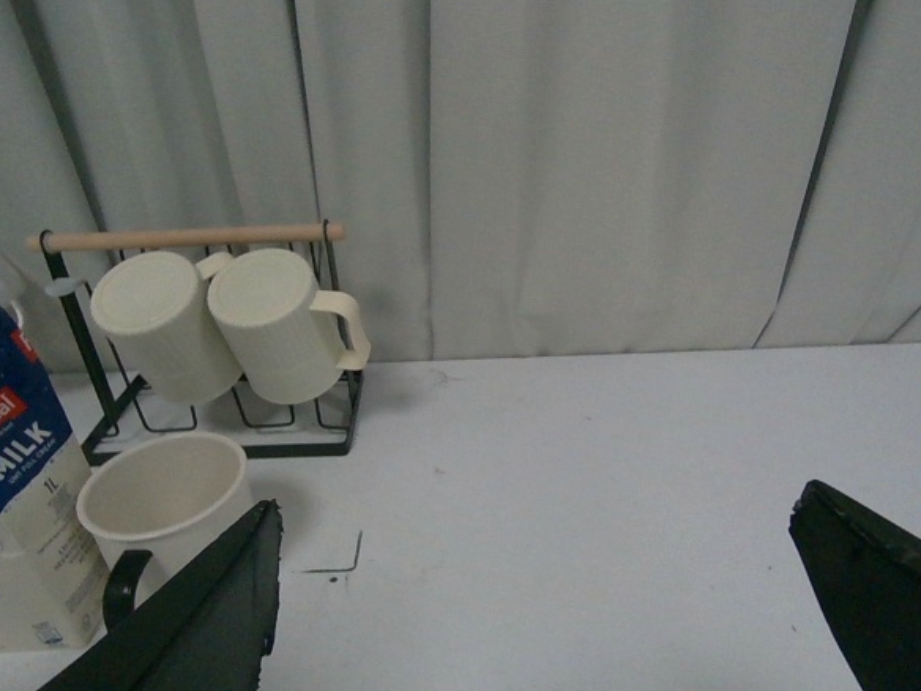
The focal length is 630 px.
In this image, is the milk less than 8.2 inches from the tips of the fingers? (Y/N)
N
In this image, is the cup less than 27 inches from the tips of the fingers? (Y/N)
Y
